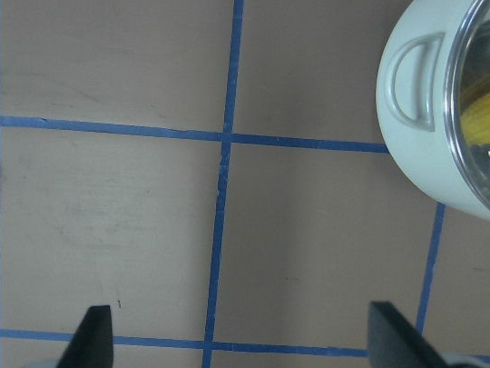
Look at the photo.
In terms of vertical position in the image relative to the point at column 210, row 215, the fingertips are further down.
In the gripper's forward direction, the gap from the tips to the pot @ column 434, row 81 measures 15.9 centimetres.
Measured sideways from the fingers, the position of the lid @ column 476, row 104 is 23.0 centimetres right.
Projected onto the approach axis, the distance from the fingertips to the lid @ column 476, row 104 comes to 22.0 centimetres.
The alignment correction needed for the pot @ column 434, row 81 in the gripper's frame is 15.7 centimetres right and 10.1 centimetres up.
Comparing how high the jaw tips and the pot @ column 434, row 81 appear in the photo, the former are lower.
